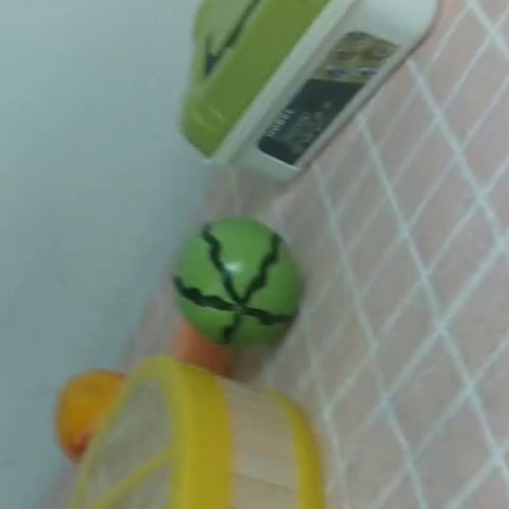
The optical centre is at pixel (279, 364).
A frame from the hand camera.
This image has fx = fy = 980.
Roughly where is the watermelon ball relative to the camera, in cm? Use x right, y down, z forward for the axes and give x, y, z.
(-2.4, -4.9, 57.0)
